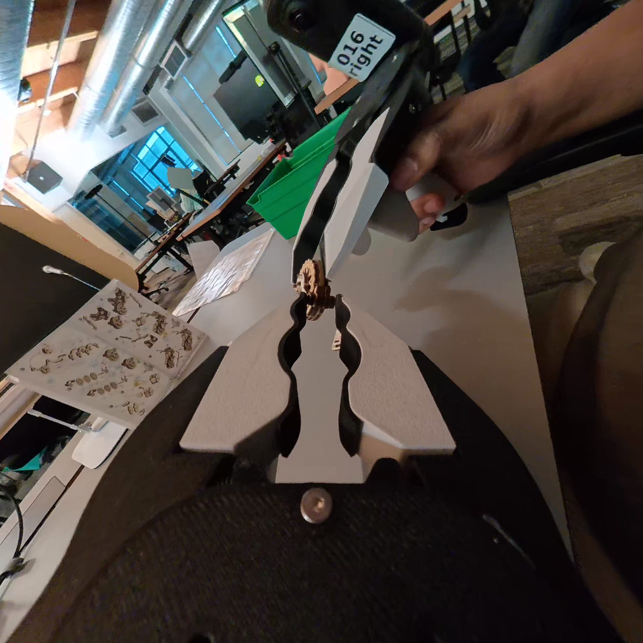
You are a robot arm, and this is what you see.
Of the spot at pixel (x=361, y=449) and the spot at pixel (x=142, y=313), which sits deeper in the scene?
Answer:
The spot at pixel (x=142, y=313) sits farther back.
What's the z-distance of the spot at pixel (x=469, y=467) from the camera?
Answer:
That's 2.4 inches.
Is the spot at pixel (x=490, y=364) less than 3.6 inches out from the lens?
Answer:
nope
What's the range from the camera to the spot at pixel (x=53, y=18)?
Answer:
It's roughly 130.9 inches from the lens.
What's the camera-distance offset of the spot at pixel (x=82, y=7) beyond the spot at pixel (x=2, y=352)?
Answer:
By about 130.0 inches.
